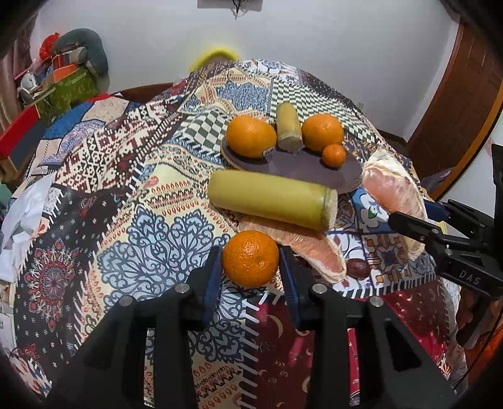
Query: Tell me the move, in the camera's own directions (left/right, up/down, forward/back), that brings the dark purple plate near 306,166 to where the patchwork cloth near 133,220 is.
Result: left: 17.0 cm, down: 6.3 cm, back: 11.1 cm
Query: When the dark purple plate near 306,166 is moved to the peeled pink pomelo wedge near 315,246, is the motion up or down in the image?
Result: down
Query: How does the dark purple plate near 306,166 compare with the medium orange near 250,256 in distance from the camera? Answer farther or closer.
Result: farther
Query: Which way along the image's horizontal axis does the patchwork cloth near 133,220 need to go to meet the medium orange near 250,256? Reply with left or right.
Result: right
Query: Relative to where the peeled pink pomelo wedge is, is the dark purple plate near 306,166 farther from the lens or closer to it?
Result: farther
Query: To get the dark purple plate near 306,166 onto the medium orange near 250,256, is the required image direction down or up?
Result: down
Query: Is the medium orange near 250,256 too wide to go between the gripper's fingers at their full opening of 5 cm?
Result: nope
